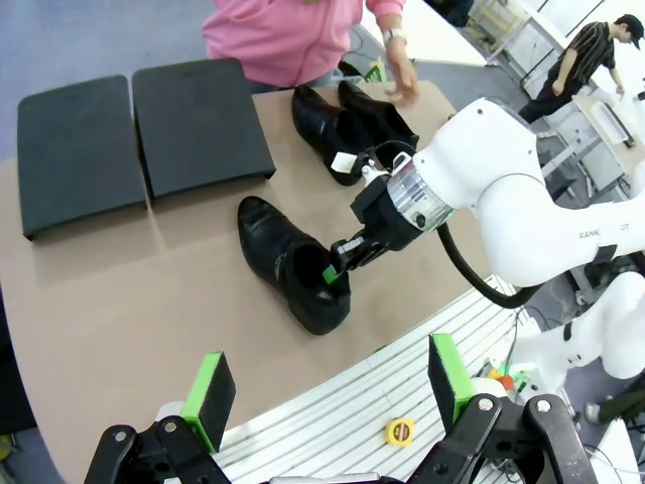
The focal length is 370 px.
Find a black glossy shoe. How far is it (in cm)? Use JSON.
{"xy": [287, 262], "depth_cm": 52.1}
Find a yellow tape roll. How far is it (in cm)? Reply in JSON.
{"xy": [400, 433], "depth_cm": 67.4}
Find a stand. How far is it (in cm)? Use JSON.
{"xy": [142, 132], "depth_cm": 53.4}
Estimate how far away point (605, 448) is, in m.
0.721
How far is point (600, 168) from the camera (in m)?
2.951
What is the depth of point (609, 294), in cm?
61.6
